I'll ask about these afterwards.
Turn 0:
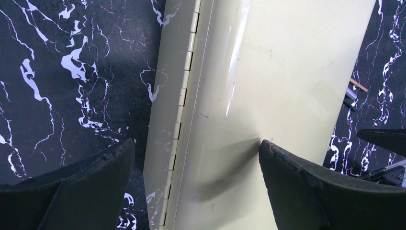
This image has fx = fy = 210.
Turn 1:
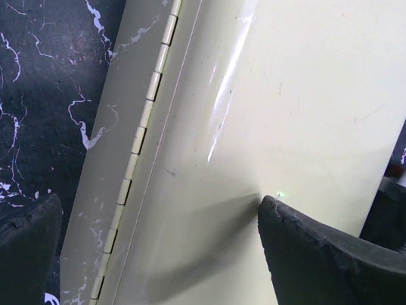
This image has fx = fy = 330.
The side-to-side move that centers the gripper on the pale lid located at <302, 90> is 6.4 cm to the right.
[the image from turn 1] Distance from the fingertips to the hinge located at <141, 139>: 2.9 cm.
